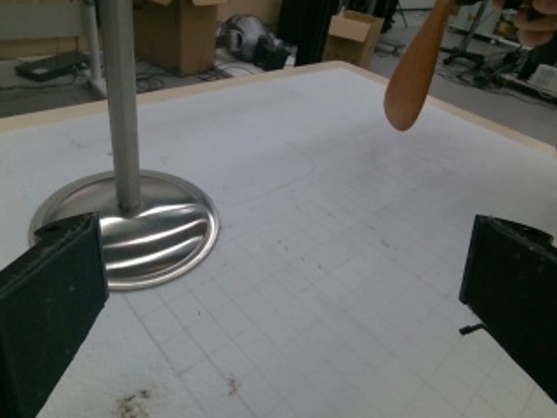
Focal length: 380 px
- What distance separates the point at <256, 284> from the camera? Round it.
- 28 centimeters
- What distance separates the point at <350, 46> from the camera? Round it.
- 264 centimeters
- What distance separates the point at <185, 401> from the camera? Round it.
- 21 centimeters
- What distance separates the point at <237, 150> from the camera? Round it.
- 43 centimeters
- What distance separates the point at <72, 394> from the camera? Round it.
- 19 centimeters
- What distance separates the point at <489, 283> from the camera? Round it.
- 9 centimeters
- distance camera the point at <373, 337>
Round it.
- 26 centimeters
- Report the point-to-point distance between the point at <489, 283> and the point at <72, 394>. Round it.
- 21 centimeters
